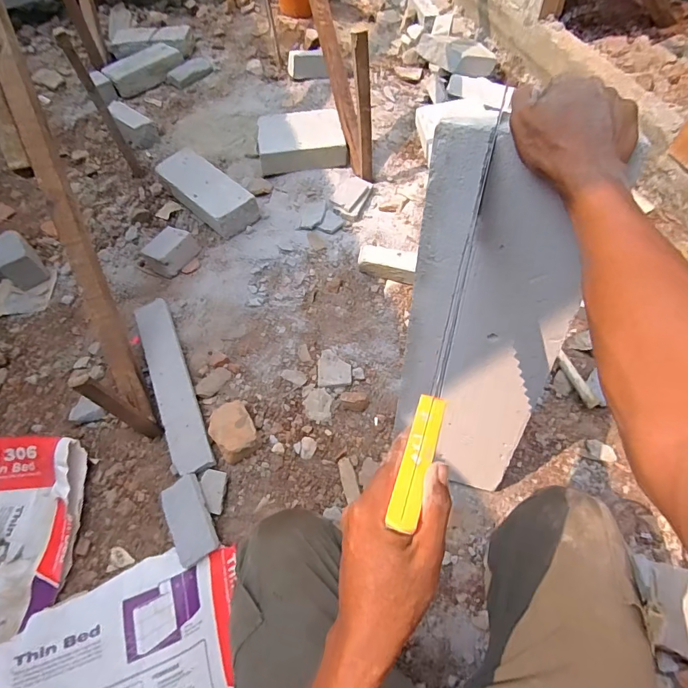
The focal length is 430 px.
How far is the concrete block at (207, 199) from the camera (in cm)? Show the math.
Edge pixels: (166, 158), (251, 225)
Real size ≈ 31.0 cm
Size in pixels = √((251 − 166)² + (225 − 158)²) = 108 px
Distance from the camera = focal length × real size / size in pixels = 430 × 31.0 / 108 = 123.4 cm
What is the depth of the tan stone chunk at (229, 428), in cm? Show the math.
Edge pixels: (218, 407), (248, 455)
Real size ≈ 11.4 cm
Size in pixels = √((248 − 218)² + (455 − 407)²) = 57 px
Distance from the camera = focal length × real size / size in pixels = 430 × 11.4 / 57 = 86.0 cm
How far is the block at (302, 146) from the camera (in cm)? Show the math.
Edge pixels: (257, 148), (344, 137)
Real size ≈ 27.2 cm
Size in pixels = √((344 − 257)² + (148 − 137)²) = 88 px
Distance from the camera = focal length × real size / size in pixels = 430 × 27.2 / 88 = 132.9 cm
